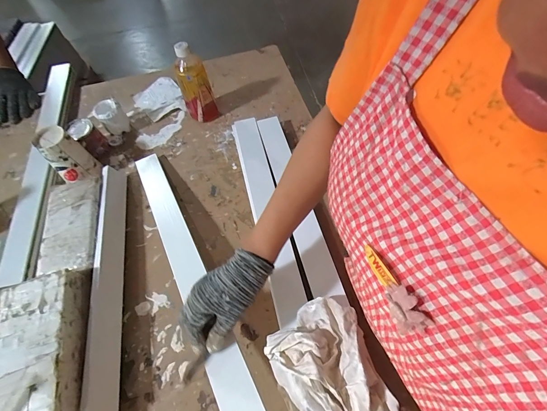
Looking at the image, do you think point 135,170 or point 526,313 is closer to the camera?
point 526,313

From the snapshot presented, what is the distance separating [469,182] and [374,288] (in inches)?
4.26

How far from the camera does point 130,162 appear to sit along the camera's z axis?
0.71 meters

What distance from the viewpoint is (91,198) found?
59.1 cm

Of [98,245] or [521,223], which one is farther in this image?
[98,245]

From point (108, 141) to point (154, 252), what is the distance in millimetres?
332

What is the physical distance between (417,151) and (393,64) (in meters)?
0.07

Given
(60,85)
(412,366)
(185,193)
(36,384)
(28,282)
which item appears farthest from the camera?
(60,85)

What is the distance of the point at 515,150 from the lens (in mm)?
155

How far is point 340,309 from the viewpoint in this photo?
414 mm

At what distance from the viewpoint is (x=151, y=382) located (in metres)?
0.46

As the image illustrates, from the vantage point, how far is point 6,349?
0.42m

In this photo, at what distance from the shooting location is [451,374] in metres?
0.19

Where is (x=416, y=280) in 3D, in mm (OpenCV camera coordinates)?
(95, 50, 199)

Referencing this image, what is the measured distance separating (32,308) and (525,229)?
1.936 ft

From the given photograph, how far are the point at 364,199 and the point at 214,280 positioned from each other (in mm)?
224

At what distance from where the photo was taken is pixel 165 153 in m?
0.71

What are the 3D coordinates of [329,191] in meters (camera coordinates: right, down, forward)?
(0.054, -0.013, 0.288)

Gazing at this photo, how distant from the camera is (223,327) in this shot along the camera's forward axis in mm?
375

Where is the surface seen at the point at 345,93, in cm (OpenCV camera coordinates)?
(8.3, -13.0, 34.9)

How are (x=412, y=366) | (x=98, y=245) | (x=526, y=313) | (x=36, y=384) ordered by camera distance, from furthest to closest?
1. (x=98, y=245)
2. (x=36, y=384)
3. (x=412, y=366)
4. (x=526, y=313)

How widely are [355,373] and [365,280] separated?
0.17 metres

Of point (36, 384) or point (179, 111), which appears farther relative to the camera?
point (179, 111)
